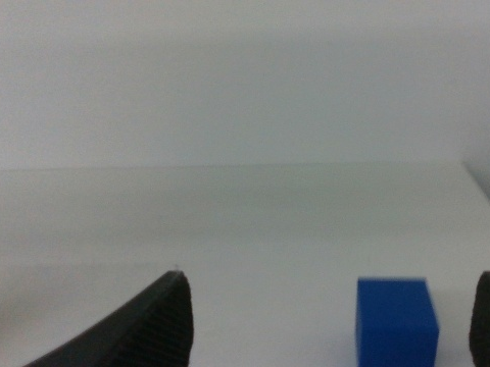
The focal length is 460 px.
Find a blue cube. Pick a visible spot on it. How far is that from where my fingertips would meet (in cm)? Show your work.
Where the fingertips would meet: pixel (329, 310), depth ≈ 11.9 cm
Blue cube: pixel (396, 321), depth ≈ 29.8 cm
Ahead = object depth − fingertip depth = 29.8 − 11.9 = 17.9 cm
Right of the fingertips ≈ 5.5 cm
Down from the fingertips ≈ 5.6 cm
Distance = √(ahead² + right² + down²) = √(17.9² + 5.5² + 5.6²) = 19.5 cm
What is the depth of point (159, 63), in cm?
58.9
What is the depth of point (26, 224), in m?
0.525
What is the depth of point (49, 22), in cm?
56.8
